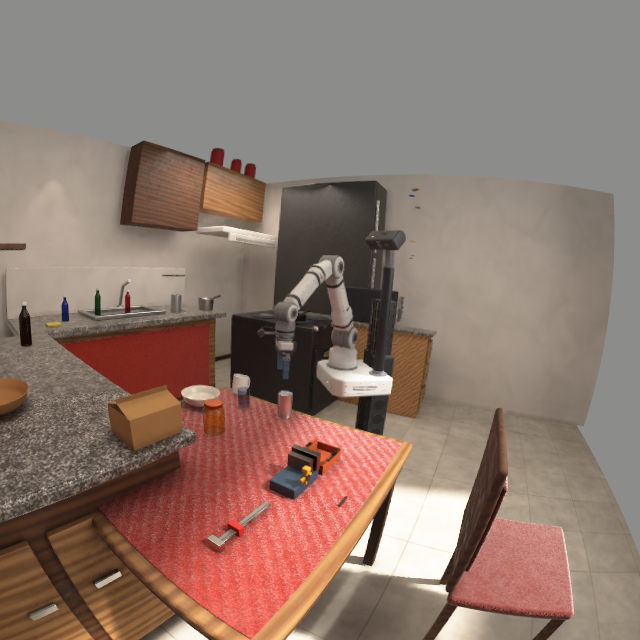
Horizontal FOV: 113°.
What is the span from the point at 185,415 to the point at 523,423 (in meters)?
3.390

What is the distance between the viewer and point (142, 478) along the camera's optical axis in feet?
2.543

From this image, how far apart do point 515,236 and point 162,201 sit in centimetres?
384.7

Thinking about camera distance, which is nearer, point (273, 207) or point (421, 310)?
point (421, 310)

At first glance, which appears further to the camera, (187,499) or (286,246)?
(286,246)

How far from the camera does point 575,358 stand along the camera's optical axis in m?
2.805

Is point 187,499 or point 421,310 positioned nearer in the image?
point 187,499

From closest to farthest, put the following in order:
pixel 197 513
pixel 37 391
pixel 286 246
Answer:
1. pixel 197 513
2. pixel 37 391
3. pixel 286 246

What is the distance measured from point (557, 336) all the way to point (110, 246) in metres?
4.969

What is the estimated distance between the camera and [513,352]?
124.81 inches

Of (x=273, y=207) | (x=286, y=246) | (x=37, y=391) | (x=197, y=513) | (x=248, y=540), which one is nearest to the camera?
(x=248, y=540)

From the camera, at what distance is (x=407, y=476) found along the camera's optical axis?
2120 mm

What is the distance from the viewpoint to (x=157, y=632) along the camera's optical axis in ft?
2.408

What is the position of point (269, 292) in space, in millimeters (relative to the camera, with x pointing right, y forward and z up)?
(-739, 4681, 402)

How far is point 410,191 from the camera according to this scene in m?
3.568

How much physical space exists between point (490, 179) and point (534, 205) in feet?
1.924

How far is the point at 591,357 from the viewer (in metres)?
2.704

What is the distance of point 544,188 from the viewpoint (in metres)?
2.797

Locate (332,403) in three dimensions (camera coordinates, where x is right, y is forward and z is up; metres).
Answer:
(0.137, 3.452, -0.912)

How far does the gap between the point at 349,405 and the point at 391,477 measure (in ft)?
8.123

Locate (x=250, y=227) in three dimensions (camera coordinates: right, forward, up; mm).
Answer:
(-1068, 4757, 1422)

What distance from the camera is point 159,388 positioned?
33.73 inches

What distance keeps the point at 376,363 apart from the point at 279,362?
525 millimetres
